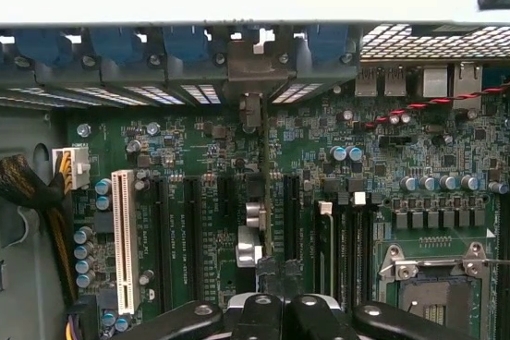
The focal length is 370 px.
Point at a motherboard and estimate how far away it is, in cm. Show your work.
Pixel: (316, 197)
Endpoints: (74, 203), (501, 208)
Span in pixels = √((501 − 74)² + (208 − 203)²) = 427 px
Physical span ≈ 27.5 cm
Distance = focal length × physical span / span in pixels = 370 × 27.5 / 427 = 23.8 cm
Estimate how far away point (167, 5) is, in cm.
7.4
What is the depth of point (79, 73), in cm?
11.4
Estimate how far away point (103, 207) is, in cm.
21.7
